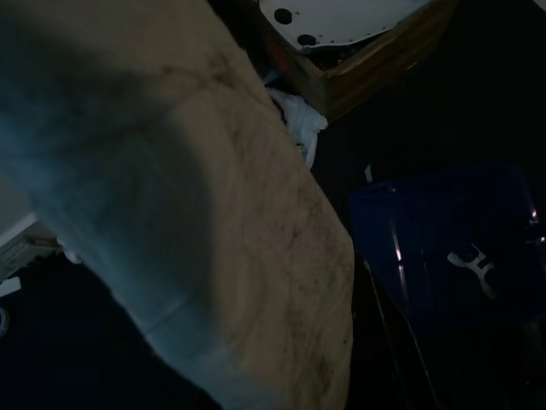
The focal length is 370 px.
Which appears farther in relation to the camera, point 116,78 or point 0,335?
point 0,335

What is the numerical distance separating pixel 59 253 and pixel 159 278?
707mm

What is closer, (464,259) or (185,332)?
(185,332)

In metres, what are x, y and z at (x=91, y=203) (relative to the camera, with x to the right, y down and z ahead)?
(-0.039, 0.000, 0.079)

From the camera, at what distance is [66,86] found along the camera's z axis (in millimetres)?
78

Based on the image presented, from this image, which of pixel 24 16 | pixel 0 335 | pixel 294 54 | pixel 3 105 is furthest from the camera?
pixel 0 335

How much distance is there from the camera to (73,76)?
7.9 cm

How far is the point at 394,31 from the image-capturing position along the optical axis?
51.6 centimetres

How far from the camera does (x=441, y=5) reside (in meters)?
0.541

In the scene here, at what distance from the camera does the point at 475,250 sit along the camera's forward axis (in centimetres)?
57.7

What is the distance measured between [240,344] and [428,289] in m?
0.563

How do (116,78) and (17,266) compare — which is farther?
(17,266)

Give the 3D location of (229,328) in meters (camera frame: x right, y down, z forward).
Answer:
(-0.010, 0.029, 0.085)

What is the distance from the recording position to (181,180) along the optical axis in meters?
0.088

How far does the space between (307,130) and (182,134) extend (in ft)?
1.848

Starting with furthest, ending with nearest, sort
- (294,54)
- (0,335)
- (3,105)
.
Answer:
(0,335)
(294,54)
(3,105)

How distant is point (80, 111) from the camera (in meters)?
0.079

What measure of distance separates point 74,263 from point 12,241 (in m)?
0.103

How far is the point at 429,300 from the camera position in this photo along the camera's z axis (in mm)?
574

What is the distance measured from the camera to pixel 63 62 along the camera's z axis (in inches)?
4.08

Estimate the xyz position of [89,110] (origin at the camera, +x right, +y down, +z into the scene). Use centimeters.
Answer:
(-4.0, -2.0, 8.0)

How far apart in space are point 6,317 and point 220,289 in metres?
0.765

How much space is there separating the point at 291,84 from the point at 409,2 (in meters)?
0.224
